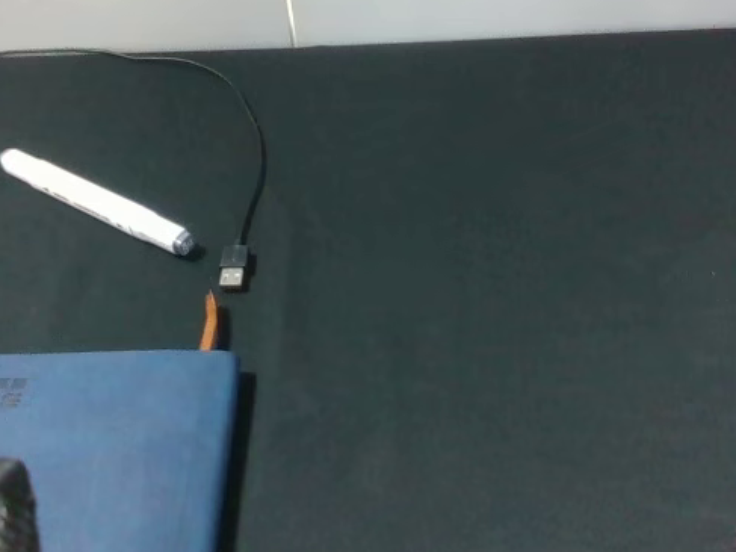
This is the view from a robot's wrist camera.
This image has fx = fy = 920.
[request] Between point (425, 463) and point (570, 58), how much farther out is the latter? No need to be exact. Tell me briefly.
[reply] I'd say 207 millimetres.
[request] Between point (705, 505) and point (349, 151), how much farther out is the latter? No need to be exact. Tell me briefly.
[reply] I'd say 175 millimetres.
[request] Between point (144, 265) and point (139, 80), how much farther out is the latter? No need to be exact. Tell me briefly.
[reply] I'd say 123 millimetres.
